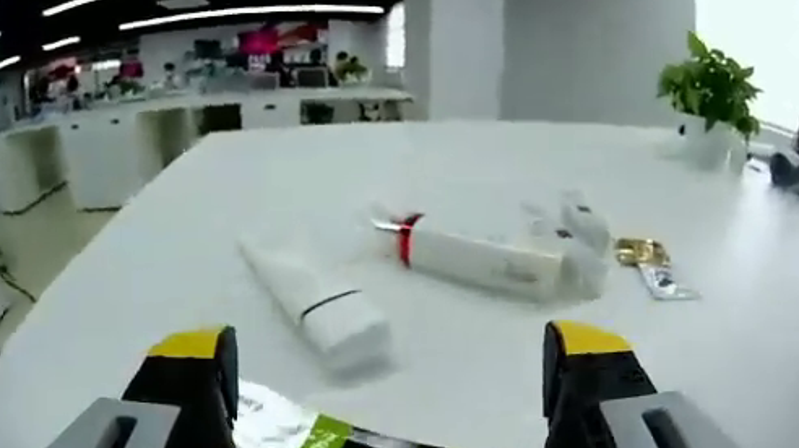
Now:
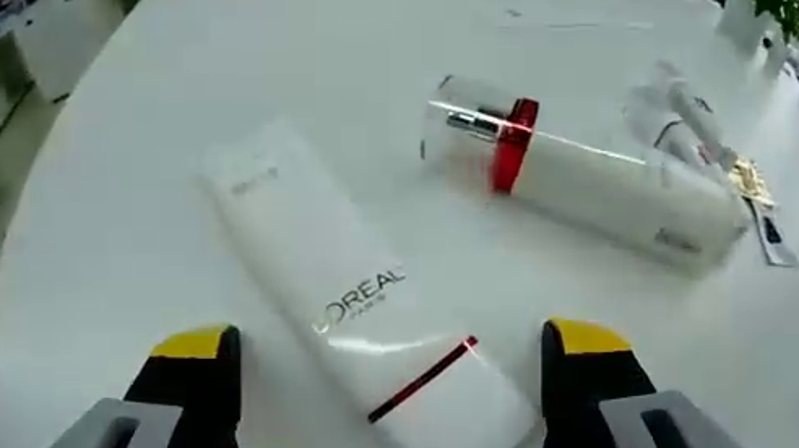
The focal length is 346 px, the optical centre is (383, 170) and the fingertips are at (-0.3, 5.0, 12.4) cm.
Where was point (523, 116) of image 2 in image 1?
[415, 217]
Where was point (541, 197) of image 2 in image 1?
[428, 264]
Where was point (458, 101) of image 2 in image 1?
[380, 219]
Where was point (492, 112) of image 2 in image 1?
[398, 222]
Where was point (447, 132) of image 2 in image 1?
[375, 236]
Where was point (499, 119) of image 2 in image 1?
[399, 225]
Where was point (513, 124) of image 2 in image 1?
[409, 221]
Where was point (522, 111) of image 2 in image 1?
[413, 219]
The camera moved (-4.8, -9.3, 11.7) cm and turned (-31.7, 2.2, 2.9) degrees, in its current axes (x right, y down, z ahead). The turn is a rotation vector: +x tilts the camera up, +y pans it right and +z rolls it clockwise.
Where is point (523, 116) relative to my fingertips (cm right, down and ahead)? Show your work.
In image 1: (415, 217)
Lens distortion: small
Without the rotation = (415, 217) rotated by (31.7, -2.2, -2.9) degrees = (401, 15)
Parallax in x = 401 - 523 = -122 px
Pixels from centre = 401 - 383 = 18 px
Depth = (focal length · move right - pixels from centre · move ahead) / parallax = (346 · (-4.8) - 18 · 11.7) / (-122) = (-1660.8 - 210.6) / (-122) = -1871.4 / (-122) = 15.3 cm
Right of the camera ≈ 6.6 cm
Down from the camera ≈ -2.6 cm
Offset = (right, down, depth) - fingertips = (6.6, -2.6, 15.3) - (-0.3, 5.0, 12.4) = (6.9, -7.6, 2.9) cm
Between the fingers? no
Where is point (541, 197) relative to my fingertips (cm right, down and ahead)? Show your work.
In image 1: (428, 264)
Lens distortion: small
Without the rotation = (428, 264) rotated by (31.7, -2.2, -2.9) degrees = (414, 65)
Parallax in y = 65 - 197 = -132 px
Pixels from centre = 65 - 170 = -105 px
Depth = (focal length · move down - pixels from centre · move ahead) / parallax = (346 · (-9.3) - (-105) · 11.7) / (-132) = (-3217.8 - (-1228.5)) / (-132) = -1989.3 / (-132) = 15.1 cm
Right of the camera ≈ 7.5 cm
Down from the camera ≈ 1.3 cm
Offset = (right, down, depth) - fingertips = (7.5, 1.3, 15.1) - (-0.3, 5.0, 12.4) = (7.8, -3.7, 2.7) cm
Between the fingers? no
